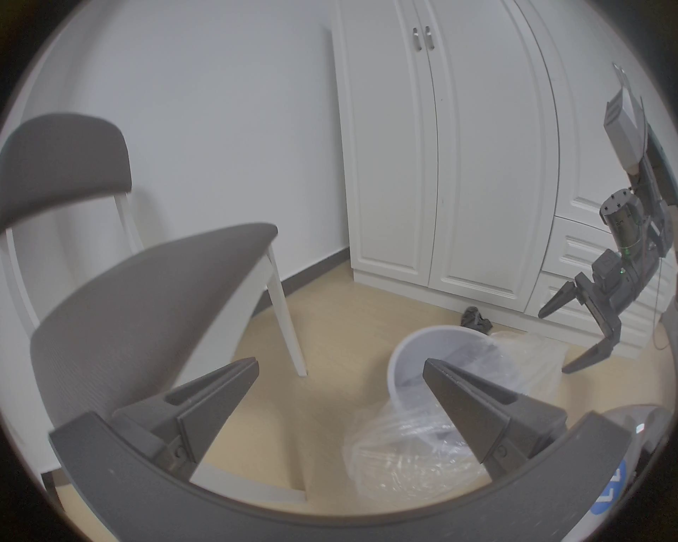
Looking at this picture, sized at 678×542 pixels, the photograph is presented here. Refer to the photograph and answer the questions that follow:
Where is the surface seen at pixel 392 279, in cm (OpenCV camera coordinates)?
(24.9, 3.9, 83.2)

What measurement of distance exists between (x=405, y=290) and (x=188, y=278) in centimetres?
81.6

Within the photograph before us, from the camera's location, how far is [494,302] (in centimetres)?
54.8

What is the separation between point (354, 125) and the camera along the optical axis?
0.62 m

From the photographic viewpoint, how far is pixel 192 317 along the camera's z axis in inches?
3.54

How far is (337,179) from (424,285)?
74.4 cm

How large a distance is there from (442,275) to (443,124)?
54.4 cm

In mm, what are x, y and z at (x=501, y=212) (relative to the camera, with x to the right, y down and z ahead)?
(515, -188, 442)

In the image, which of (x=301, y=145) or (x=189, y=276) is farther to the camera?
(x=301, y=145)

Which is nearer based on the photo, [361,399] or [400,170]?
[361,399]

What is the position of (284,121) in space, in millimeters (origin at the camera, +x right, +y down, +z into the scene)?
(-240, -658, 641)

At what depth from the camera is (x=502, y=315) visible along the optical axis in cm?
55.2

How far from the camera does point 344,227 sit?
1.14 m

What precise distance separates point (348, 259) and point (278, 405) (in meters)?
0.98

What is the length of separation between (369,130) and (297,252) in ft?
2.10

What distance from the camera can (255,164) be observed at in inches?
24.21

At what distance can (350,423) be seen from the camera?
1.187 feet

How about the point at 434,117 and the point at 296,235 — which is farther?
the point at 296,235

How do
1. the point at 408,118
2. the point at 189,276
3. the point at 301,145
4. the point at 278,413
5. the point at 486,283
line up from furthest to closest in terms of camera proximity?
the point at 301,145, the point at 486,283, the point at 408,118, the point at 278,413, the point at 189,276

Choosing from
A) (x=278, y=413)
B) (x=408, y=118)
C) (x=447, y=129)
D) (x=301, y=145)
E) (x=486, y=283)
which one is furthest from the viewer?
(x=301, y=145)

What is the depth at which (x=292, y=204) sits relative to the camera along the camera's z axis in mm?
804

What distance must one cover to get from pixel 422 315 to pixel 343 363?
0.38 metres

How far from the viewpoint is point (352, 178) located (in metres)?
0.73
